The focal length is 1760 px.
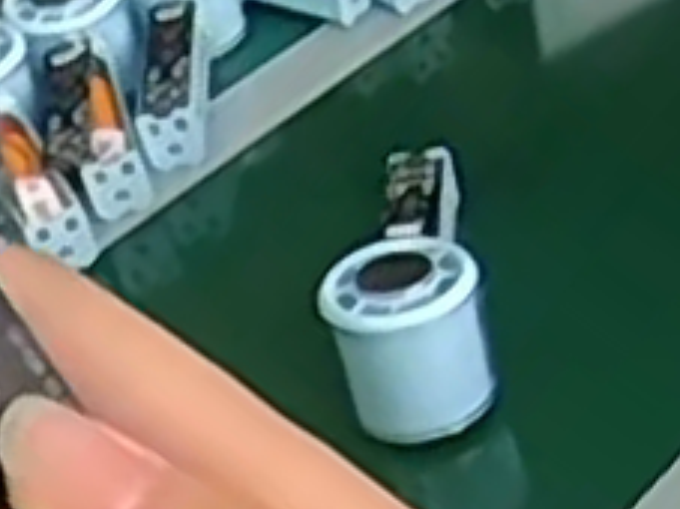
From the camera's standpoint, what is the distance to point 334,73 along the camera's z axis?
91.3 centimetres

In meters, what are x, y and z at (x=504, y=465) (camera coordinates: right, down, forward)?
(0.063, 0.082, 0.682)

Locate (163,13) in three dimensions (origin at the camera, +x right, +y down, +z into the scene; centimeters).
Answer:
(-8.4, -11.6, 86.8)

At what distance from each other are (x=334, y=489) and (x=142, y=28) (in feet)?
2.206

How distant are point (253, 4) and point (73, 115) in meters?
0.144

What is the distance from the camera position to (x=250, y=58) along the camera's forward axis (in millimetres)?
949

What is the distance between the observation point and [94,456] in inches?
7.68

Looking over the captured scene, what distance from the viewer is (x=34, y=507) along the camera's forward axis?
7.48 inches

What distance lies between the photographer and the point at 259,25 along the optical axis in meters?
0.937

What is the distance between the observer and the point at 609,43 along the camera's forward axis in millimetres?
1197

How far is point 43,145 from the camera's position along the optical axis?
80.6 centimetres

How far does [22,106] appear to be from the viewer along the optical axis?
2.707 ft

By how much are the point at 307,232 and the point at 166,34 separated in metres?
0.144

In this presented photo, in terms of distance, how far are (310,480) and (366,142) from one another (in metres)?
0.726

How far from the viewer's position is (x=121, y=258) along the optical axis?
815mm

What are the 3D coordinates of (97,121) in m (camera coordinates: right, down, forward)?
(-0.107, -0.060, 0.817)

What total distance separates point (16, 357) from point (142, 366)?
0.022 meters
